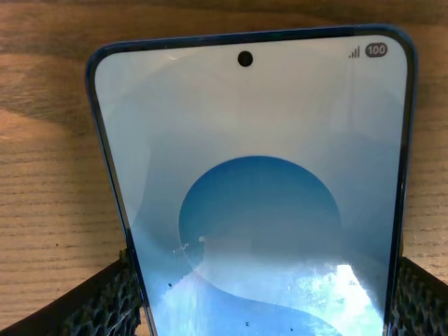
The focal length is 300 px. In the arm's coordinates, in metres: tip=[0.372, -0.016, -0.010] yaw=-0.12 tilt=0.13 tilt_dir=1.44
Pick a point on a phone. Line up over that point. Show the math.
Phone: pixel (253, 120)
Spot straight below the gripper: (264, 275)
Error right in the image ~ -0.003 m
Error up in the image ~ 0.050 m
Image right, in the arm's axes = (cos(yaw), sin(yaw)) = (cos(-0.12), sin(-0.12)) = (0.993, -0.120)
Image up, in the arm's axes = (-sin(yaw), cos(yaw)) = (0.120, 0.993)
Move = error right * image right + error up * image up = -0.003 * (0.993, -0.120) + 0.050 * (0.120, 0.993) = (0.003, 0.050) m
Target = tip + move = (0.372, -0.016) + (0.003, 0.050) = (0.375, 0.034) m
Length of the move = sqrt(0.003**2 + 0.050**2) = 0.050 m
Lined up already (within 0.02 m)? 0.050 >= 0.02, so no
